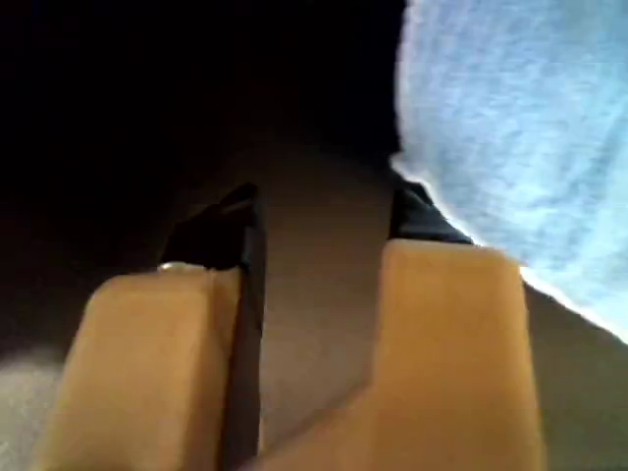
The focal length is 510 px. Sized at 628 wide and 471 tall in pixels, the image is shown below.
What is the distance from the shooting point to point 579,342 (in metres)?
0.265

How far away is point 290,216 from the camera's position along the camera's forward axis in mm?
184

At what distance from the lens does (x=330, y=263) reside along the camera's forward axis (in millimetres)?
194

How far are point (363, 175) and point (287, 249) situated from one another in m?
0.039

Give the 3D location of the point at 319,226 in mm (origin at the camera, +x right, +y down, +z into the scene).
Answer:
(-2, -11, 189)

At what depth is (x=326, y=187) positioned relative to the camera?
0.185m

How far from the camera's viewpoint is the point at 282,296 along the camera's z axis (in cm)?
19.1

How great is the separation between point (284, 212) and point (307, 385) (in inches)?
2.84

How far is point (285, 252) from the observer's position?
0.614 feet

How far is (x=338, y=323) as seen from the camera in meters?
0.204

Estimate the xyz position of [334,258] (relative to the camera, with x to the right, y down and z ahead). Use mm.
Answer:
(4, 1, 194)

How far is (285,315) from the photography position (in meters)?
0.193

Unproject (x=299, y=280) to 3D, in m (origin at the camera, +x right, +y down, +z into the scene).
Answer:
(-0.009, 0.009, 0.192)

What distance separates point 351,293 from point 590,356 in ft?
0.514

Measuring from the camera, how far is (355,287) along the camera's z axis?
0.202 meters

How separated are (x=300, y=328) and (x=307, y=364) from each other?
0.65 inches
